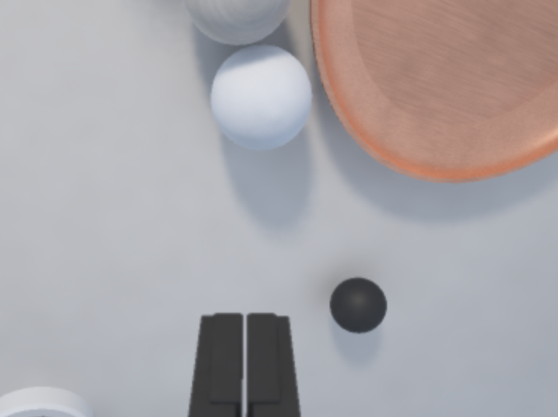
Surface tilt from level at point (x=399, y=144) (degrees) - 31°
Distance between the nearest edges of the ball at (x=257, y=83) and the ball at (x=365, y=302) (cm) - 15.0 cm
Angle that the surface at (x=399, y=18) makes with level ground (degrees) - 0°
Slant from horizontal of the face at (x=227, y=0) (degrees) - 24°
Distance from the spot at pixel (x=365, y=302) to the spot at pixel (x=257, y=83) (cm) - 20.3 cm
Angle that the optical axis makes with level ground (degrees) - 54°
